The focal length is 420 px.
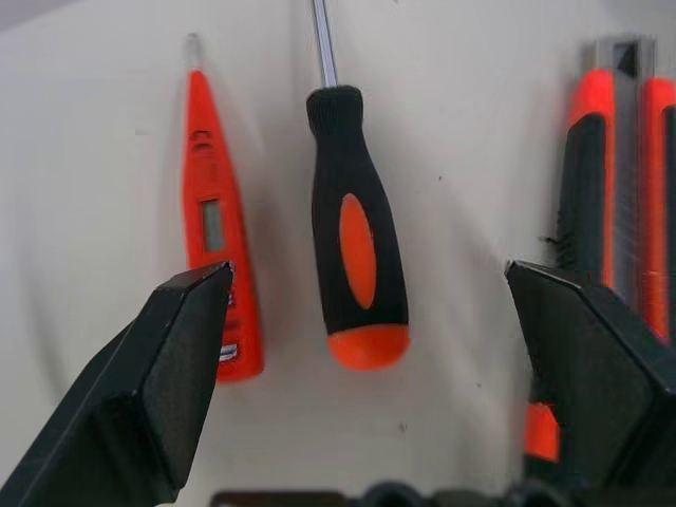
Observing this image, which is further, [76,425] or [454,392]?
[454,392]

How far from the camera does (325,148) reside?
111 mm

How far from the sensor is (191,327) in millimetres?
74

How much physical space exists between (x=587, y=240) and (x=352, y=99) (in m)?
0.071

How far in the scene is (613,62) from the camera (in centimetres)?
11.6

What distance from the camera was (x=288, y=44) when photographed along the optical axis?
0.435 ft

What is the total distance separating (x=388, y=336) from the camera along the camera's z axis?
3.91 inches

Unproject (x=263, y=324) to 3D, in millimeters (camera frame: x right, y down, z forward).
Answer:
(-20, 19, 113)

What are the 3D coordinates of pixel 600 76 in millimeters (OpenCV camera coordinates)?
(72, -49, 113)

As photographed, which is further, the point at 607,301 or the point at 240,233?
the point at 240,233

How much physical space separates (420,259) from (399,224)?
0.012m

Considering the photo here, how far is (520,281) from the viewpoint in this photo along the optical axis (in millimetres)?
102

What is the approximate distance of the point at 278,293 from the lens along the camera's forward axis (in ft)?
0.381

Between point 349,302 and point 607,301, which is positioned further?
point 349,302

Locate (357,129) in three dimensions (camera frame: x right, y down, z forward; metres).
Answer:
(0.005, -0.034, 0.112)

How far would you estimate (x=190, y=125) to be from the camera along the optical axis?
0.124 metres

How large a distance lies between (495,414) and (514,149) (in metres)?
0.074

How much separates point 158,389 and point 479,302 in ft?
0.269

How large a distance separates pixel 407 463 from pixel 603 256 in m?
0.071

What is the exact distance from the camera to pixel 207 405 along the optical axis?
3.26 inches

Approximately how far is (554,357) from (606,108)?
73 mm
